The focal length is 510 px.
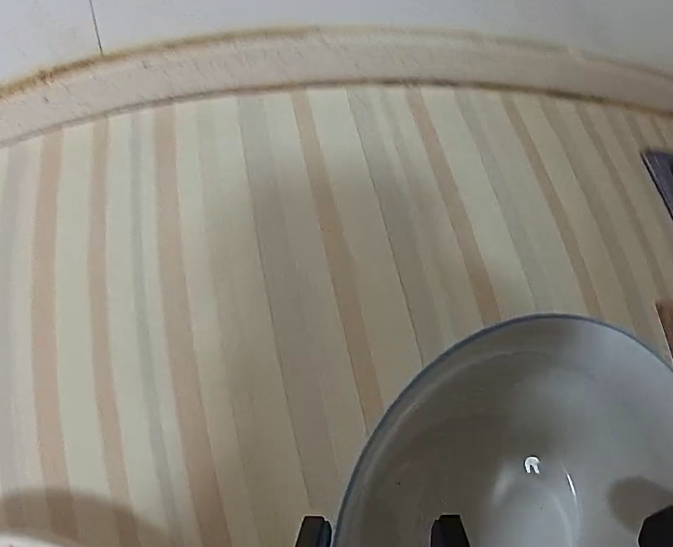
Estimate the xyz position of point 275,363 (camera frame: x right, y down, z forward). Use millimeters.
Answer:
(-33, 48, 272)

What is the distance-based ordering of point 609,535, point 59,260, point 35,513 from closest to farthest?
point 609,535
point 35,513
point 59,260

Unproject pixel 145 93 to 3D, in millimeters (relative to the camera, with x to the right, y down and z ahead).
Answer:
(-136, -135, 334)

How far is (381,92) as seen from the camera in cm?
37.2

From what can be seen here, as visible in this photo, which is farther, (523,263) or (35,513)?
(523,263)

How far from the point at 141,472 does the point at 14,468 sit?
79mm

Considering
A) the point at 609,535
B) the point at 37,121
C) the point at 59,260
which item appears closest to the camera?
the point at 609,535

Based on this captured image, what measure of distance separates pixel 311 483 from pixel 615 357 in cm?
16.9

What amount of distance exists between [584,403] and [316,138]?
0.840 feet

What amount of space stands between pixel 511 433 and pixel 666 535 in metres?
0.063

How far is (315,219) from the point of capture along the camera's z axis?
0.314 metres

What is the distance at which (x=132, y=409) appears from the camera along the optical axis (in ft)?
0.820

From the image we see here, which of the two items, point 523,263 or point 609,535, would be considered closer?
point 609,535

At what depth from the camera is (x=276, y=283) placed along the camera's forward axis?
11.49 inches

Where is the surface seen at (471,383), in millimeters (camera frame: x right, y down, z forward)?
(40, 32, 143)

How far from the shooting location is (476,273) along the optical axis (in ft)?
1.032

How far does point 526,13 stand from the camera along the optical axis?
342 millimetres

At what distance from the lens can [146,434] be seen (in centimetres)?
24.5

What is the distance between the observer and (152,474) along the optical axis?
237mm

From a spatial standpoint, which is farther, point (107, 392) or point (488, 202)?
point (488, 202)

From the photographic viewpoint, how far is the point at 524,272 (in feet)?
1.054

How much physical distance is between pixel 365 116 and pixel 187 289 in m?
0.177

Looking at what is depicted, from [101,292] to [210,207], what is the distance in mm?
83
